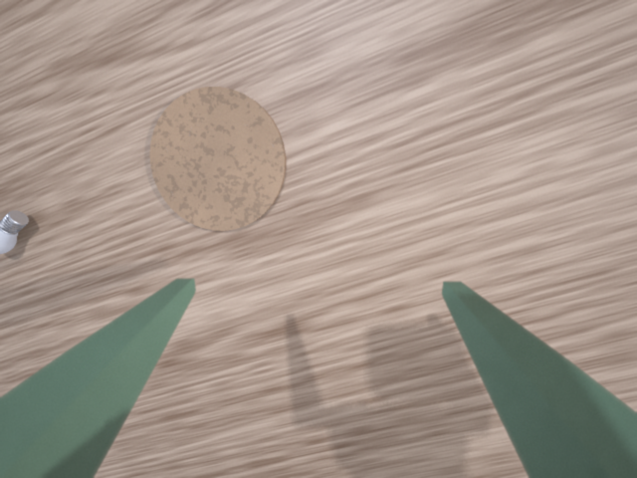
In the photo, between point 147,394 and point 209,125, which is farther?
point 147,394

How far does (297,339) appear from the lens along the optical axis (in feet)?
0.783

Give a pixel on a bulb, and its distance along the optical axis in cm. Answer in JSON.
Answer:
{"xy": [11, 229], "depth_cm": 23.6}

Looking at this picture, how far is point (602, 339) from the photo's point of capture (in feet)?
0.694

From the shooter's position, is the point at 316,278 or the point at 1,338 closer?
the point at 316,278

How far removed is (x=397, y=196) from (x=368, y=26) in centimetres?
9.3

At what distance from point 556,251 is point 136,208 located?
0.844 feet

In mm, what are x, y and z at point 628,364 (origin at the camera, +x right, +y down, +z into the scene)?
(182, 74, 213)

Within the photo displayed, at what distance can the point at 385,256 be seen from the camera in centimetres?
21.9

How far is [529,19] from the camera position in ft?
0.605

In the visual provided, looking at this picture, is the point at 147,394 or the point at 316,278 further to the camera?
the point at 147,394

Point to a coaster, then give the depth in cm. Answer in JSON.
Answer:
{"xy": [217, 158], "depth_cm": 21.7}

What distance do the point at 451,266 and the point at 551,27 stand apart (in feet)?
0.439

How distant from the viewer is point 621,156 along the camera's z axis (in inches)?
7.53

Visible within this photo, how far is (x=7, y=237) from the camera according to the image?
0.237 m

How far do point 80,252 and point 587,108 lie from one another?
0.320 meters

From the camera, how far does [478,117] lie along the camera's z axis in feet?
0.646

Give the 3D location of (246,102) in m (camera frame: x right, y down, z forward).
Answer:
(-0.042, -0.079, 0.208)

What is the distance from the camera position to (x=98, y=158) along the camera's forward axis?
0.232m
